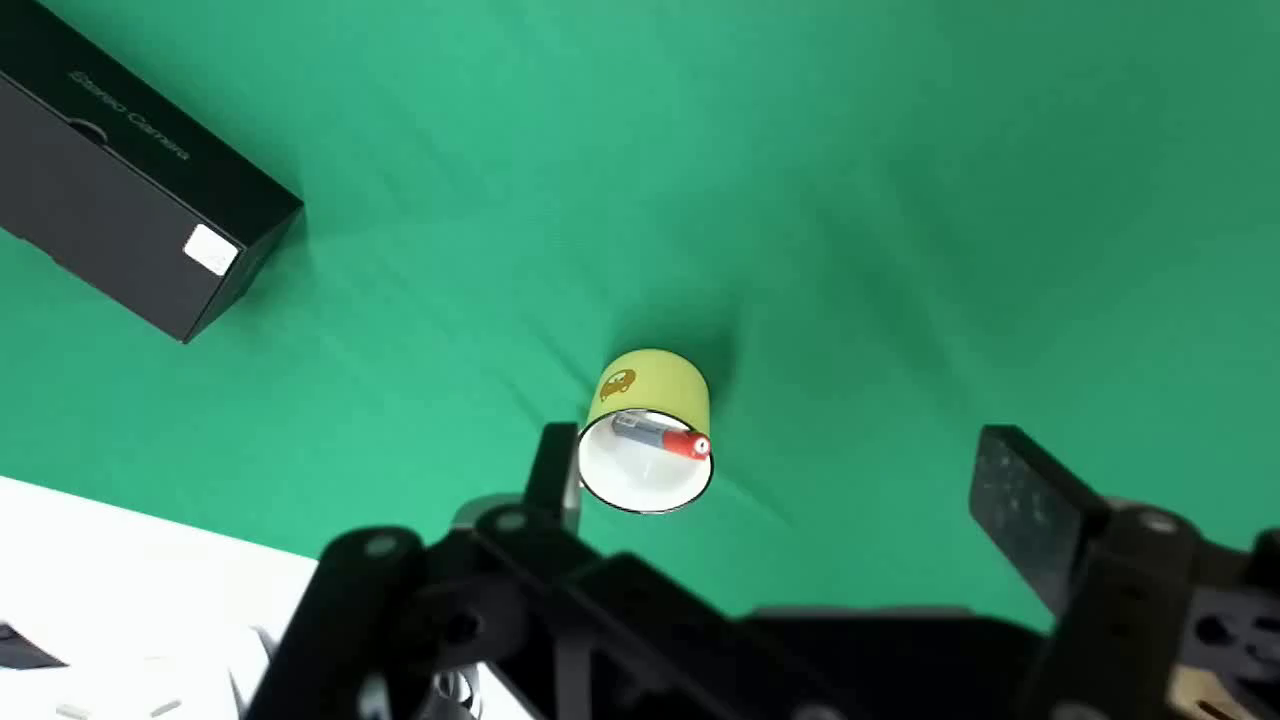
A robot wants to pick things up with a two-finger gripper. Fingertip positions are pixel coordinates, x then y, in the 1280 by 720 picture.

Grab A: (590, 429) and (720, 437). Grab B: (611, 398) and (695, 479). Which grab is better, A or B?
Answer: A

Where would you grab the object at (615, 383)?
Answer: [[593, 441], [719, 444]]

